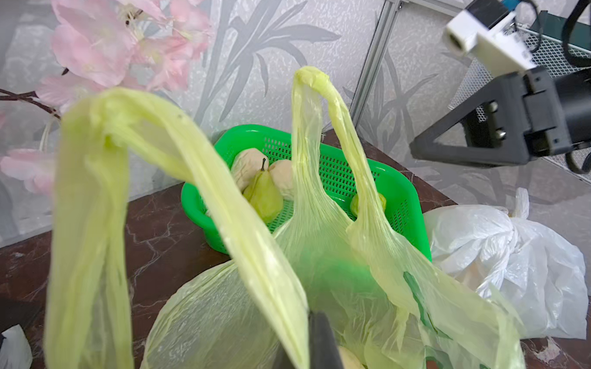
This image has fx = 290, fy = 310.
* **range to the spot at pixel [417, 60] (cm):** 74.8
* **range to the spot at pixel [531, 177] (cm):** 65.2
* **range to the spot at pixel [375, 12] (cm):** 73.1
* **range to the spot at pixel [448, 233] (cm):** 44.2
